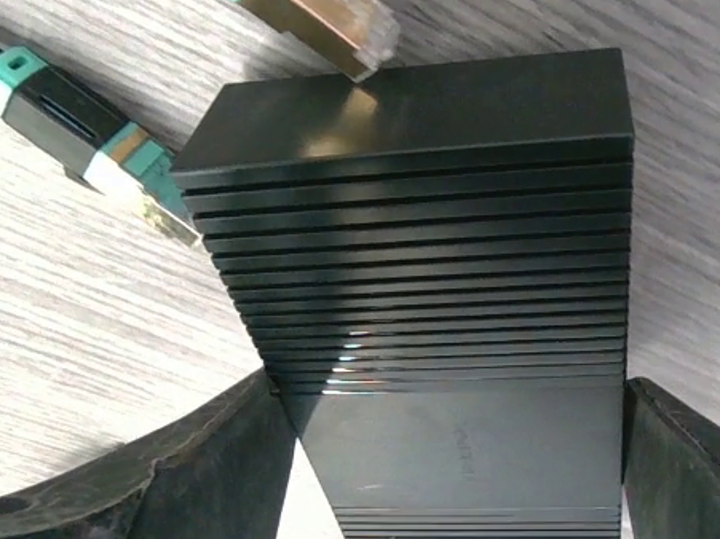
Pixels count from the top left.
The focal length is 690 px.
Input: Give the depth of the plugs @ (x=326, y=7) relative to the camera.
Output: 10.8 cm
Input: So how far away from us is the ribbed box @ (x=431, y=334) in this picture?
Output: 12.0 cm
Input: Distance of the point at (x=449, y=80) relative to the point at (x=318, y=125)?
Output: 2.2 cm
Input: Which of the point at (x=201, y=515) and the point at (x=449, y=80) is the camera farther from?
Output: the point at (x=449, y=80)
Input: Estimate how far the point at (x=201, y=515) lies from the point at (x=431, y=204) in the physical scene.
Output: 5.2 cm
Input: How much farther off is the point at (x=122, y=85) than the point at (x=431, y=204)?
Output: 3.5 cm
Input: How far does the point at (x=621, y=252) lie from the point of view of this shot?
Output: 10.3 cm
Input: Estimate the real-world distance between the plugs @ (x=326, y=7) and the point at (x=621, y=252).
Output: 5.9 cm
